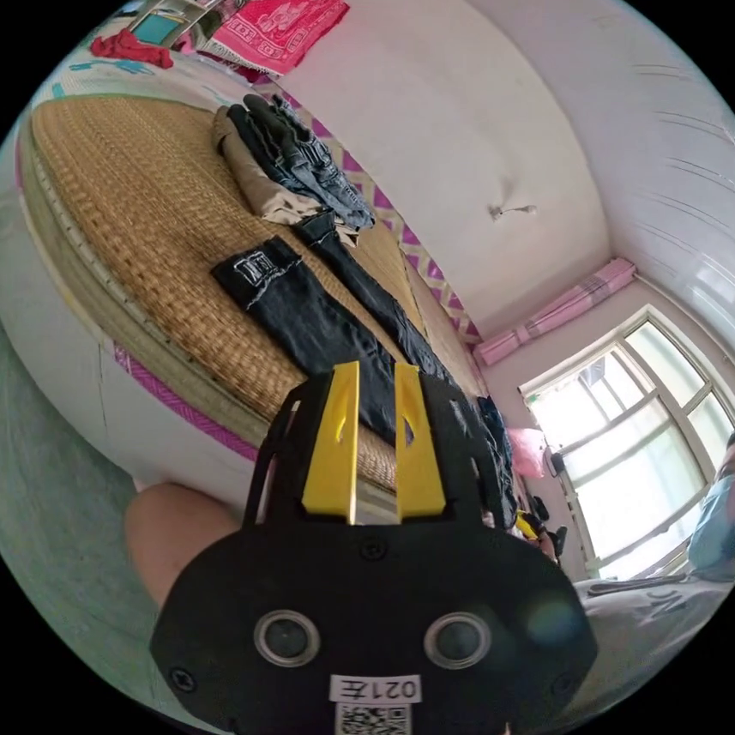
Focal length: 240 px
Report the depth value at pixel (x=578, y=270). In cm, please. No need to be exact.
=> 192 centimeters.
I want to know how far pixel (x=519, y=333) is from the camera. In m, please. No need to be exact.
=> 2.16 meters.
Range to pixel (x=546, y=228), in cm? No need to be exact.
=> 169 centimeters.
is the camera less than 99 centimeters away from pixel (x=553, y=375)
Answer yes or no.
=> No.
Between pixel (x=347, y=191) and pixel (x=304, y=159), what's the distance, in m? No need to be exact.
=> 0.16 meters.
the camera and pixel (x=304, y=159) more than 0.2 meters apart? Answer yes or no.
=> Yes.
